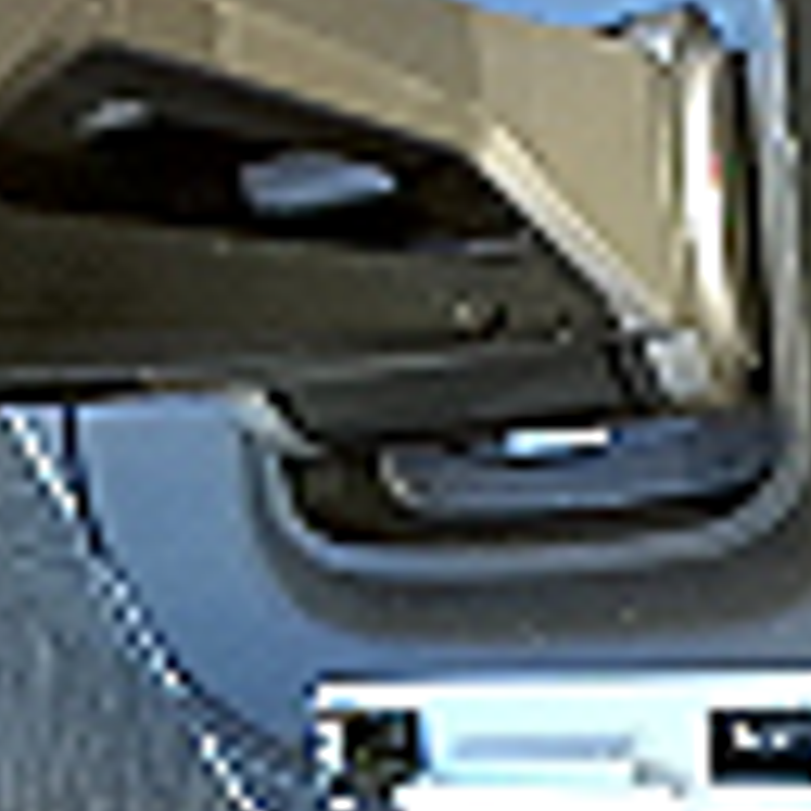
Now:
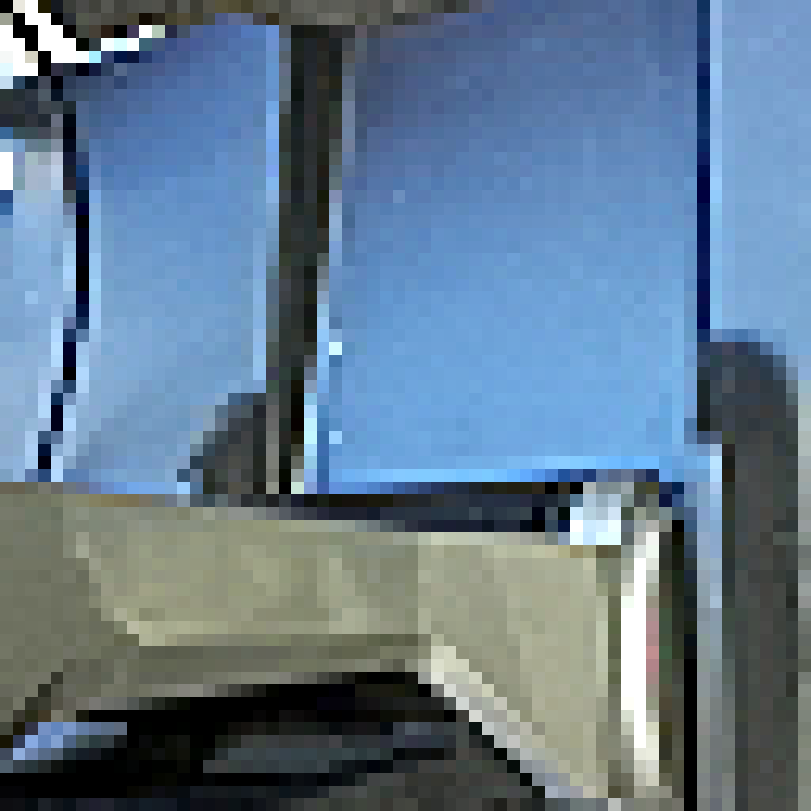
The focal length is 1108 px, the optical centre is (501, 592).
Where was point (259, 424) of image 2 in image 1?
hidden
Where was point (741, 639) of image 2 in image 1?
[807, 187]
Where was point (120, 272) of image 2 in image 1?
out of view
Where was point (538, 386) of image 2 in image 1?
out of view
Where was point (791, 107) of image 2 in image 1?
out of view
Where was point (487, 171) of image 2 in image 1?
out of view
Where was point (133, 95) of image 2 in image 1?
out of view
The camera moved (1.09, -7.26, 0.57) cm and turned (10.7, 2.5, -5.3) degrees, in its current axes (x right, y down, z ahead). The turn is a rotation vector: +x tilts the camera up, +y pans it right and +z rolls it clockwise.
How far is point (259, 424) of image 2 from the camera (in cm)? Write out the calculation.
In image 1: hidden, so can't triangulate
Depth ≈ 48.2 cm
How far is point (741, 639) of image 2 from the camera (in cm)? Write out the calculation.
In image 1: (807, 187)
Lens distortion: small
Corrected for the turn = (807, 187) rotated by (-10.7, -2.5, 5.3) degrees = (768, 437)
Parallax in y = 437 − 639 = -202 px
Pixels from centre = 437 − 592 = -155 px
Depth = (focal length × move down − pixels from centre × move ahead) / parallax = (1108 × (-7.26) − (-155) × 0.57) / (-202) = (-8044.08 − (-88.35)) / (-202) = -7955.73 / (-202) = 39.4 cm
